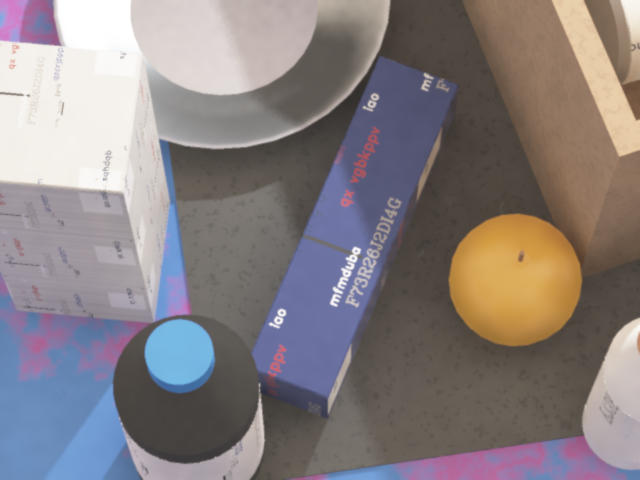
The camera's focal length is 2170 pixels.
### Say which is nearer to the lens: the spot at pixel x=375, y=131 or the bottle at x=190, y=401. Answer in JSON.
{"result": "bottle at x=190, y=401"}

### Under 40 cm from the camera, the box at x=353, y=236? Answer in JSON.
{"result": false}

### The spot at pixel x=345, y=188: more than 200 cm from the lens or not? Answer in JSON.
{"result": false}

### The spot at pixel x=153, y=448 or the spot at pixel x=318, y=78: which one is farther away from the camera? Answer in JSON.
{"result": "spot at pixel x=318, y=78"}

### Depth of the spot at pixel x=63, y=213 from the viewer in centimetres? Answer in JSON.
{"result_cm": 99.3}

### What's the length of the vector from the box at x=353, y=236 to the bottle at x=190, y=401 in centimetres? Answer in JSON.
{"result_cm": 17.2}

### Give me the direct distance from the spot at pixel x=375, y=131 to the spot at pixel x=373, y=369. (in centimetres) Answer in JSON.
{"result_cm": 12.4}

